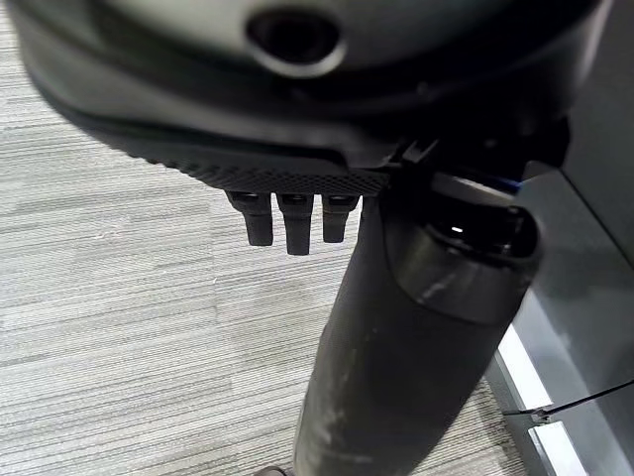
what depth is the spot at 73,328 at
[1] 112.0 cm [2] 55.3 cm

[2] 55.3 cm

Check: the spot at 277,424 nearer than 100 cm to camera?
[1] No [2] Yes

[2] Yes

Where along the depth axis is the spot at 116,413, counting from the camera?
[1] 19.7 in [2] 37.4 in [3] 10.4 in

[1] 19.7 in

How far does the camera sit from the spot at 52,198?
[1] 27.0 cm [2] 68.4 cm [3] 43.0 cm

[2] 68.4 cm

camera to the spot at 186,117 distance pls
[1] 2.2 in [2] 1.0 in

[1] 2.2 in

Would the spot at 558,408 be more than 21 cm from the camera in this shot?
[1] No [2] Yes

[2] Yes

